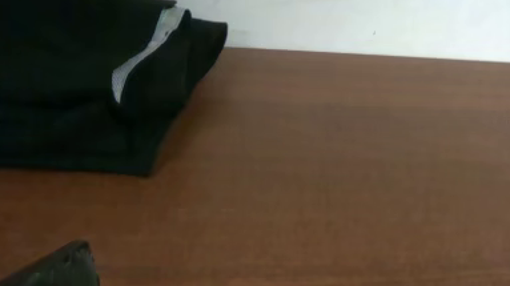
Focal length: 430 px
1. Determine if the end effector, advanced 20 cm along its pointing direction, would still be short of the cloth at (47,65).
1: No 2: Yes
2
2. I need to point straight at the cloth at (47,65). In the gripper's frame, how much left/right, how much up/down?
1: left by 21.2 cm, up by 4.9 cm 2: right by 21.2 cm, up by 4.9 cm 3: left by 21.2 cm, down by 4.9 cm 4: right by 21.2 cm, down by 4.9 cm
3
